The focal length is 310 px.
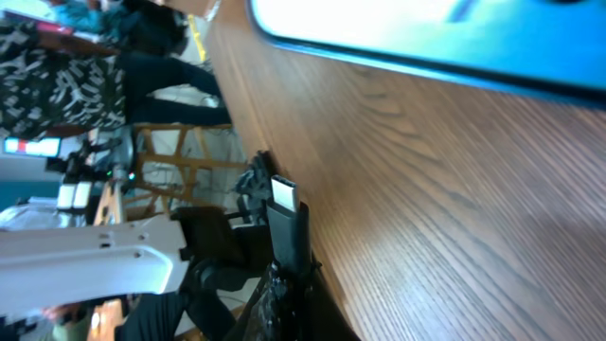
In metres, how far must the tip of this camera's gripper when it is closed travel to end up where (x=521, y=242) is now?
0.22

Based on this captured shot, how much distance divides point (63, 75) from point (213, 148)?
123.5 cm

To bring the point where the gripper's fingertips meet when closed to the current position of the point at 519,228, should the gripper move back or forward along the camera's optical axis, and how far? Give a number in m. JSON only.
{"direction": "forward", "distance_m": 0.137}

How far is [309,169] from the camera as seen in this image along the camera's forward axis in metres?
0.42

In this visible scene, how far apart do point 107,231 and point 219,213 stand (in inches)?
4.42

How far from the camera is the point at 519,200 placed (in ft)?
0.76

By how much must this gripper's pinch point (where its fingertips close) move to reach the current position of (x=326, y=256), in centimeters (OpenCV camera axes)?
(3.3, 7.5, 29.2)

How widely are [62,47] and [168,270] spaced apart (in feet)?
4.94

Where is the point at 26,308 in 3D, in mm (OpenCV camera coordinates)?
(-210, 107, 234)

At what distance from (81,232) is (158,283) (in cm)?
8.2

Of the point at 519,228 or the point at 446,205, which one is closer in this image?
the point at 519,228

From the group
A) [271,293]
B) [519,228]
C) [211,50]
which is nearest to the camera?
[271,293]

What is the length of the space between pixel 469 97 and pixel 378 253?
0.18m

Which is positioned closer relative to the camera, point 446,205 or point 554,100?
point 554,100

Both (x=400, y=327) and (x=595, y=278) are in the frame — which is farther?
(x=400, y=327)

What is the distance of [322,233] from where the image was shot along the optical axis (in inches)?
15.51

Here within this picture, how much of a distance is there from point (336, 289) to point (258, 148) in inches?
10.49

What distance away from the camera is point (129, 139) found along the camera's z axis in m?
1.86

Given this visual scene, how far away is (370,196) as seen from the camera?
1.114 ft

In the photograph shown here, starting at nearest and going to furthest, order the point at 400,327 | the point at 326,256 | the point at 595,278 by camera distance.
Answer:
the point at 595,278
the point at 400,327
the point at 326,256

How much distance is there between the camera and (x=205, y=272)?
1.006ft

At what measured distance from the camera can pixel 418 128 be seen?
30.0cm

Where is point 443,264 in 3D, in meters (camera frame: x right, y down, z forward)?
(0.129, 0.086, 0.274)

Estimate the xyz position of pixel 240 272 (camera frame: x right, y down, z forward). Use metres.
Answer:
(-0.065, 0.111, 0.330)

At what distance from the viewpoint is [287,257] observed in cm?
8.5

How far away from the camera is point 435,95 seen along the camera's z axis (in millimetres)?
288

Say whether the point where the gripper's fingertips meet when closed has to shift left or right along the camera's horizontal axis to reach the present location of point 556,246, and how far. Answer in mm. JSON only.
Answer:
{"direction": "right", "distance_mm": 181}
